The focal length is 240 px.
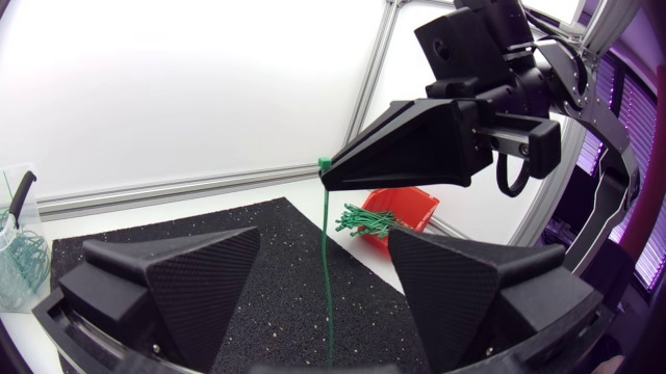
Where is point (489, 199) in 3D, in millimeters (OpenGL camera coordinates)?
(521, -96, -602)

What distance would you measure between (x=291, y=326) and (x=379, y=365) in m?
0.148

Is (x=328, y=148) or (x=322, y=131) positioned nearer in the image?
(x=322, y=131)

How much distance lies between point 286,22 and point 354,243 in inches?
23.14

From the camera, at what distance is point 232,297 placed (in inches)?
3.27

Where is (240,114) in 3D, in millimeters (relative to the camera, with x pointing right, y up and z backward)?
(-211, 141, -570)

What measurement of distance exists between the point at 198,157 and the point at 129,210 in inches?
8.75

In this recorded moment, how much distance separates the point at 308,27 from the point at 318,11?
0.060 metres

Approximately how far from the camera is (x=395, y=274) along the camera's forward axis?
0.474 meters

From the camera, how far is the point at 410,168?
0.123 meters

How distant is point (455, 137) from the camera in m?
0.105

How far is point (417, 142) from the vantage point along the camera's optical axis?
120mm

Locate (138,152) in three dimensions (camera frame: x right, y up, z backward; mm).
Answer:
(-412, 39, -409)

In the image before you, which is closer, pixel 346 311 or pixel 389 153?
pixel 389 153

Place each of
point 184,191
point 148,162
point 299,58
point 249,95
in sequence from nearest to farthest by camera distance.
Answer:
point 148,162
point 184,191
point 249,95
point 299,58

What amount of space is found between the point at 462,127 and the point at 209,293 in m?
0.131

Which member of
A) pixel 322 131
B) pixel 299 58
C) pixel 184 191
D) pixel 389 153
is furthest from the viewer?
pixel 322 131

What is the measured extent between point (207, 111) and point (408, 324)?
2.029 ft

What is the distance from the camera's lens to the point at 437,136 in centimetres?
11.4

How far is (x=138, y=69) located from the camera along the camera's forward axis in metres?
0.332

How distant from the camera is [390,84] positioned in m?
0.800

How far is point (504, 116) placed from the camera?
9.3 cm
